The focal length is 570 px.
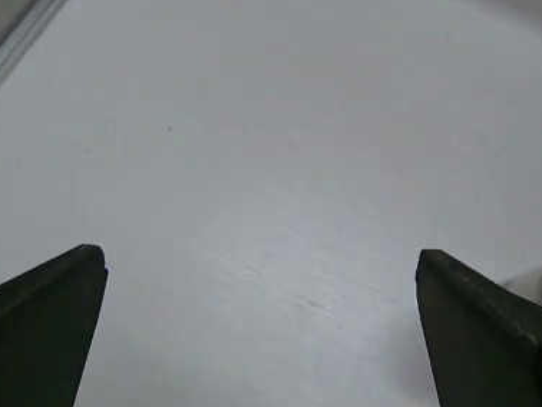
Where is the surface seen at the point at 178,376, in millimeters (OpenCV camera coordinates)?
(-65, 122, 400)

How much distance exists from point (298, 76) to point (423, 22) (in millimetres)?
140

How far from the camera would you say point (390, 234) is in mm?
455

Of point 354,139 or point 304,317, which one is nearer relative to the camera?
point 304,317

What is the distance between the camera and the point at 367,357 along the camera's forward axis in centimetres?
42.0

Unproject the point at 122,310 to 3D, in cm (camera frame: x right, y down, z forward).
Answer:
(-10.8, 7.8, 41.1)

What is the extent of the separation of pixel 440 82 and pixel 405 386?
26.9 centimetres

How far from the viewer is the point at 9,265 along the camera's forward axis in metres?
0.413

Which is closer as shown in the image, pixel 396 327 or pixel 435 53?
pixel 396 327

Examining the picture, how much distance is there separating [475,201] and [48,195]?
0.347m

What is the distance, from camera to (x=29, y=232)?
16.64 inches

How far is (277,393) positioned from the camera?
1.326 feet

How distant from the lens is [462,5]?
54.3 centimetres

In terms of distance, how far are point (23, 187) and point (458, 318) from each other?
0.395 meters

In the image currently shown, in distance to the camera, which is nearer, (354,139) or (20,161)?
(20,161)

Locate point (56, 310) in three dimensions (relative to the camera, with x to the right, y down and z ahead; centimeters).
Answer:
(-4.6, 2.3, 12.2)

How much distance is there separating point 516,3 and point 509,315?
21.51 inches

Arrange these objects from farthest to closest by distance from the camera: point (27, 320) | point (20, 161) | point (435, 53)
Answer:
point (435, 53) > point (20, 161) > point (27, 320)

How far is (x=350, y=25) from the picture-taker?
0.520 meters

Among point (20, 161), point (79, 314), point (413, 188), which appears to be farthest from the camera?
point (413, 188)

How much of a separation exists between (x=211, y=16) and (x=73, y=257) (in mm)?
413

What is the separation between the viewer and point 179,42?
493 mm

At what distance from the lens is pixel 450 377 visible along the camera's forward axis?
120mm
